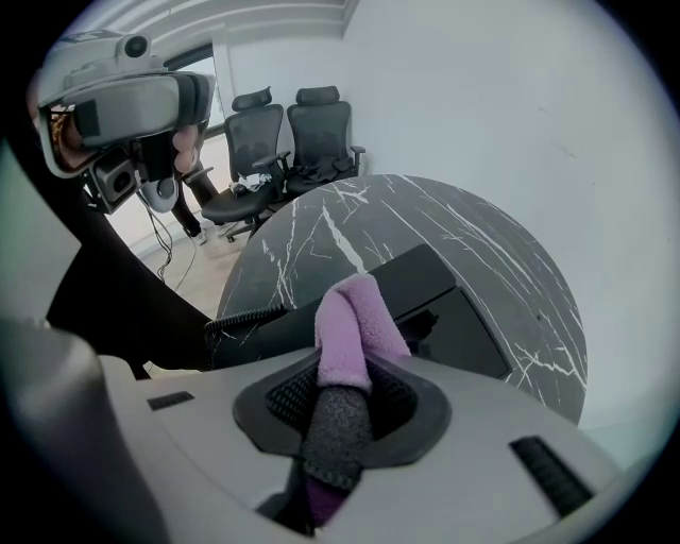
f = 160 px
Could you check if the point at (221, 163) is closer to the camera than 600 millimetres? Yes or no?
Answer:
No
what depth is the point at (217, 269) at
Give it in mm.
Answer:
1113 millimetres
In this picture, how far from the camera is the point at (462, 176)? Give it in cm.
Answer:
50.2 centimetres
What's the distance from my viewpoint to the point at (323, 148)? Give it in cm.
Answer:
112.5 centimetres
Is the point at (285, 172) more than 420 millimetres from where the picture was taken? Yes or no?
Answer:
Yes
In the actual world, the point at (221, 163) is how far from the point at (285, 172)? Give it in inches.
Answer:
25.9 inches
